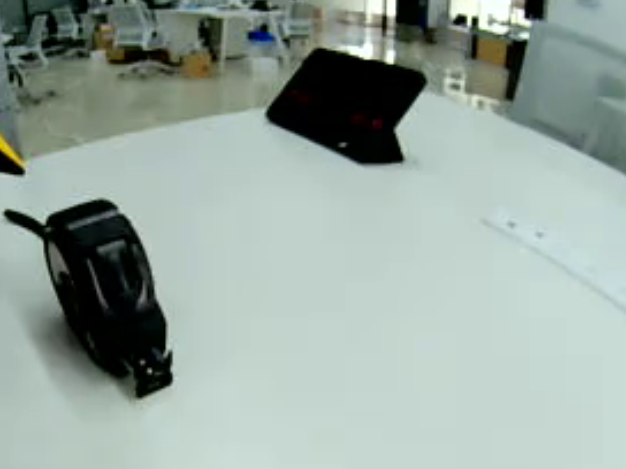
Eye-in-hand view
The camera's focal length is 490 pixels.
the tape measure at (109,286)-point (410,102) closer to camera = tape measure at (109,286)
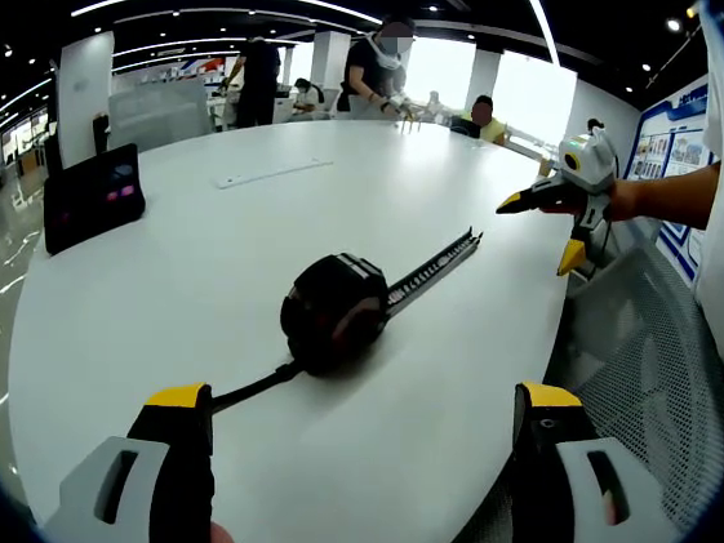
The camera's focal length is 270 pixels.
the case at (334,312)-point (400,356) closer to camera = case at (334,312)
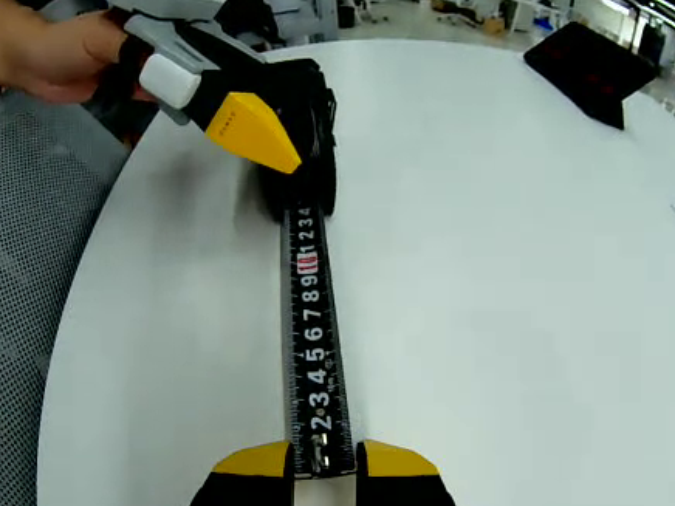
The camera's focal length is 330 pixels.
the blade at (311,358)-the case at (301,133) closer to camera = blade
